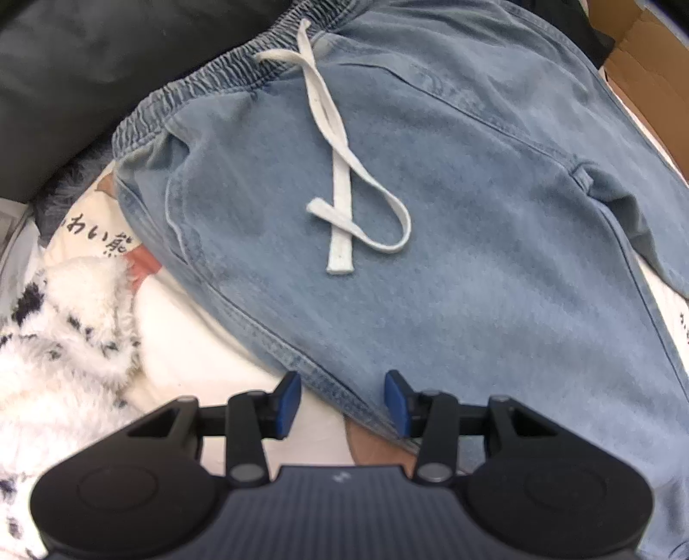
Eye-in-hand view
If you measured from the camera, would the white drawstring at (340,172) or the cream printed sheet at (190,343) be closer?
the cream printed sheet
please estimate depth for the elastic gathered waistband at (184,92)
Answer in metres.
approximately 0.187 metres
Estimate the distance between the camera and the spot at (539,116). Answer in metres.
approximately 0.209 metres
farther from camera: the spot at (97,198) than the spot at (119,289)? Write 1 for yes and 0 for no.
1
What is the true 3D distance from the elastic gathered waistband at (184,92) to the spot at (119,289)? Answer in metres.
approximately 0.160 metres
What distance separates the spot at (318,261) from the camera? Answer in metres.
approximately 0.199 metres
